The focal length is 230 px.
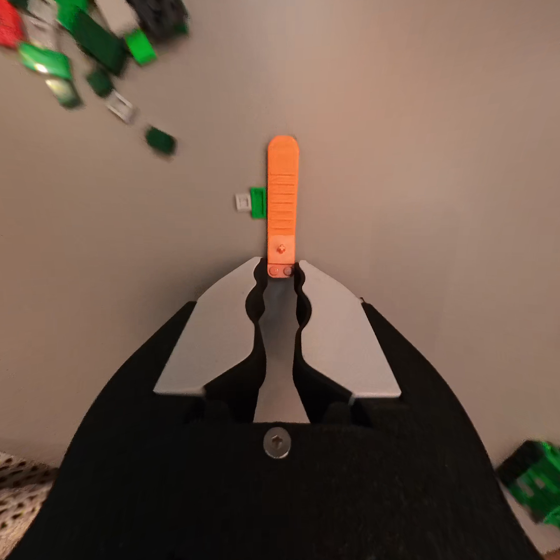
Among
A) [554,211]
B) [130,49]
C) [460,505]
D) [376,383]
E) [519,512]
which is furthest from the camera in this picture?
[519,512]

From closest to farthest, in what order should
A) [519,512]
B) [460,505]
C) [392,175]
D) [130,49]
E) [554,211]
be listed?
[460,505] < [130,49] < [392,175] < [554,211] < [519,512]

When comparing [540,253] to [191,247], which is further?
[540,253]

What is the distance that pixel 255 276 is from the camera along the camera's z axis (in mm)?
111

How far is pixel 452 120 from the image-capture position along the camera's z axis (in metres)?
0.12

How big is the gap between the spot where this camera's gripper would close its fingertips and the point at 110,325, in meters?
0.12

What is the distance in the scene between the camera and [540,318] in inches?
7.59

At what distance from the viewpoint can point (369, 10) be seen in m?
0.10

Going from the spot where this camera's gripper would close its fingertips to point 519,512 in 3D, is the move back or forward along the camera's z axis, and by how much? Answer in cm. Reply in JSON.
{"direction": "forward", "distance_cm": 22.4}

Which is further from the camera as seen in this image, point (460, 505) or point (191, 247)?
point (191, 247)

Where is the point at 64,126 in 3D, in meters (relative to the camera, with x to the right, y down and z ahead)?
(-0.098, -0.070, 0.106)

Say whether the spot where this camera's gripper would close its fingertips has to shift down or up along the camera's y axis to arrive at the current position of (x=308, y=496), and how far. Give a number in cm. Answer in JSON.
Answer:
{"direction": "down", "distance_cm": 4.9}

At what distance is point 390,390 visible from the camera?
0.06 m

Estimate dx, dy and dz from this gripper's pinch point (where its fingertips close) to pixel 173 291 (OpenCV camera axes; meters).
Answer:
(-0.067, 0.017, 0.004)

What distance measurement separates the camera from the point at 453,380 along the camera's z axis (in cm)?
21.4

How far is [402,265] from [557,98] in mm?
113

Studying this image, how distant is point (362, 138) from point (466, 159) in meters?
0.06

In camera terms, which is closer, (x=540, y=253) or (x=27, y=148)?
(x=27, y=148)

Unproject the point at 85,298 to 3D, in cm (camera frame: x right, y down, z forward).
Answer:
(-11.7, 1.1, 14.2)

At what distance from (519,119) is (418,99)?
61 millimetres

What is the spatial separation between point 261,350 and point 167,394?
0.03 metres

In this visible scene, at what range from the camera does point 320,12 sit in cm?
10.0

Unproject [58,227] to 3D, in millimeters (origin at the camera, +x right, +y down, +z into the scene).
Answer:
(-116, -28, 124)

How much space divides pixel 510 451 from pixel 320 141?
16.10 inches

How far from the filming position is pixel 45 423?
0.590ft

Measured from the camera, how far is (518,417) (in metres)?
0.25

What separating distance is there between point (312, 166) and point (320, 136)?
0.046 ft
